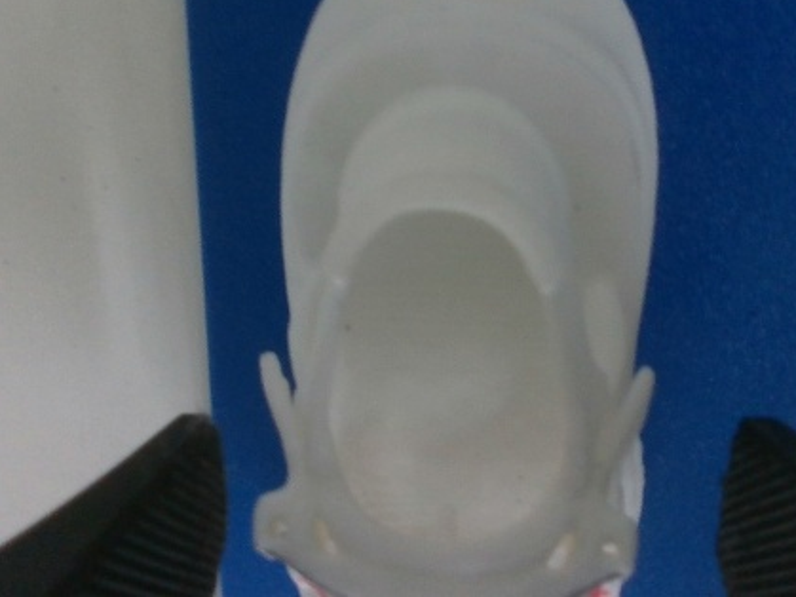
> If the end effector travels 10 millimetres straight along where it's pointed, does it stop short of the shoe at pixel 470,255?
yep
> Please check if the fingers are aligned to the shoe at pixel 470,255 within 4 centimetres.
yep
